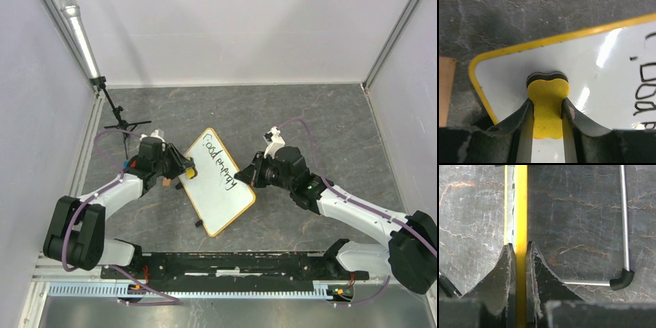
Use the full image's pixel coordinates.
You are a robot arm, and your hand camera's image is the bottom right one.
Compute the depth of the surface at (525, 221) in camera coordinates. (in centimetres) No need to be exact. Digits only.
13

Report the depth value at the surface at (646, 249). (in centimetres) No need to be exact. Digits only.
26

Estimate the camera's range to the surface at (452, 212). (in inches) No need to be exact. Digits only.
18

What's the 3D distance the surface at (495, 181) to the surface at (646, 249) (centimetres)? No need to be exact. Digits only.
23

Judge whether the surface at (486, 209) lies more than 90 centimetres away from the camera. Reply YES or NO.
NO

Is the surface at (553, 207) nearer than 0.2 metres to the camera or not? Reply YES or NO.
NO

